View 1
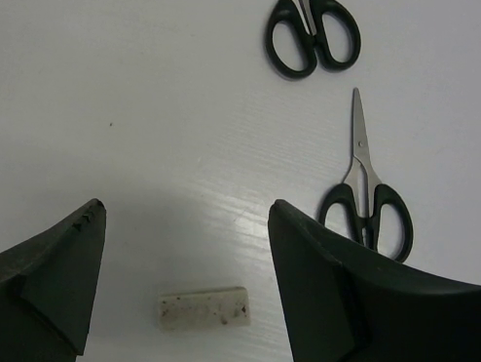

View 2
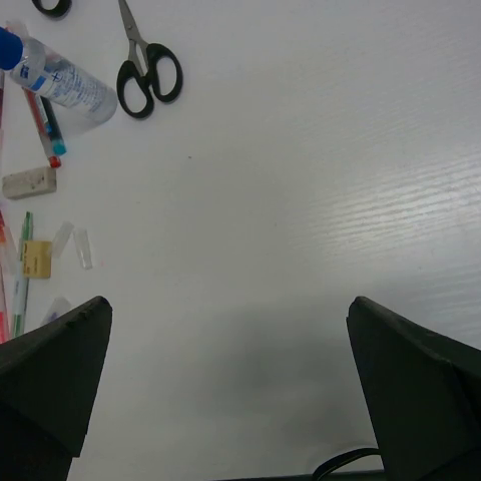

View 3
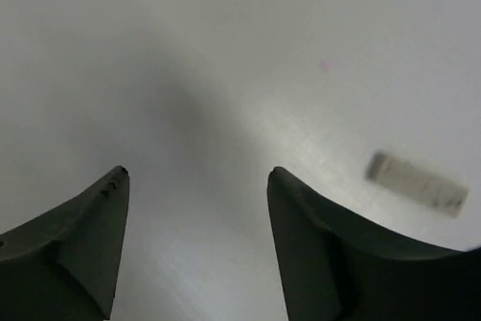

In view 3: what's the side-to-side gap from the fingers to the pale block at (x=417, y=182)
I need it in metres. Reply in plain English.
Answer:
Seen from the wrist camera, the pale block at (x=417, y=182) is offset from the fingertips by 0.132 m to the right.
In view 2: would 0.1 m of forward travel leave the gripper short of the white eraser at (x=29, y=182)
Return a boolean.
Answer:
True
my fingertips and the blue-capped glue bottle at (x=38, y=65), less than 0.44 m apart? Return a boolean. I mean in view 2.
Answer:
True
